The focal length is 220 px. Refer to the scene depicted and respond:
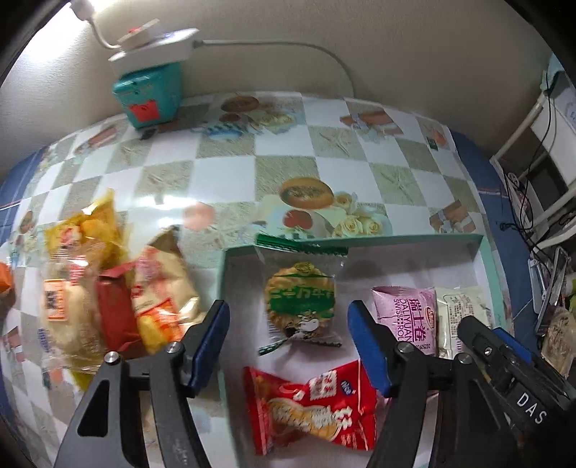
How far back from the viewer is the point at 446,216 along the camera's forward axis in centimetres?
22.8

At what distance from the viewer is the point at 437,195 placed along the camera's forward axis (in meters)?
0.238

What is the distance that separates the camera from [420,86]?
26.0cm

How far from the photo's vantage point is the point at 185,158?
215 mm

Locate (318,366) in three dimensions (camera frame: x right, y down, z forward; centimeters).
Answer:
(2.4, 9.1, 15.0)

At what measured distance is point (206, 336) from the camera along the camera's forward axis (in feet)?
0.272

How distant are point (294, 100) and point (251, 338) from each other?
30.3 centimetres

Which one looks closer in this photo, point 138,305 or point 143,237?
point 138,305

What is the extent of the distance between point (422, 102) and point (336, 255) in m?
0.379

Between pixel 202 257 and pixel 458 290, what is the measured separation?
23.0 cm

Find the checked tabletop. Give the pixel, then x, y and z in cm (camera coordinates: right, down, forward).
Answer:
[223,158], at (-6.8, -9.5, 21.9)

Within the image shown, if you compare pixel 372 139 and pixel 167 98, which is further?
pixel 372 139

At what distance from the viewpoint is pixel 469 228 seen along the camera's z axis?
0.753ft

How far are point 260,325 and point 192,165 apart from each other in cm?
17.6

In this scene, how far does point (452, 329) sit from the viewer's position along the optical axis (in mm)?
133

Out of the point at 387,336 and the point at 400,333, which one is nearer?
the point at 387,336

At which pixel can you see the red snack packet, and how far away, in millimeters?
(317, 407), 107 millimeters

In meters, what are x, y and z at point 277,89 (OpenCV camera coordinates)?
(-0.016, -0.244, 0.278)

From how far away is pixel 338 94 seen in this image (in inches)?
11.44

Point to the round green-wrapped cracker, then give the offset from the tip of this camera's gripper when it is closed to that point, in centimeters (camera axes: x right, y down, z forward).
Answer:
(301, 302), offset (0.9, 0.2, 1.1)
